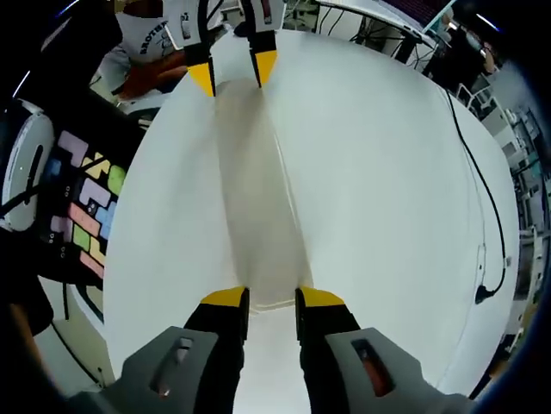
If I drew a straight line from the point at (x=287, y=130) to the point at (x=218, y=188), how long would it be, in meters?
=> 0.100 meters
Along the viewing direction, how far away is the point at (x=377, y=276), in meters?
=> It's about 0.153 meters away.
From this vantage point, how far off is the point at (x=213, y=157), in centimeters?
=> Close to 18.6 centimeters.
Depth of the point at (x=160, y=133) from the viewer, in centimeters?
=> About 19.8 centimeters from the camera.
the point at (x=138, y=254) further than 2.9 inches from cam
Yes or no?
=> yes
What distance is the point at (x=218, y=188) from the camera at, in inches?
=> Depth: 6.9 inches.
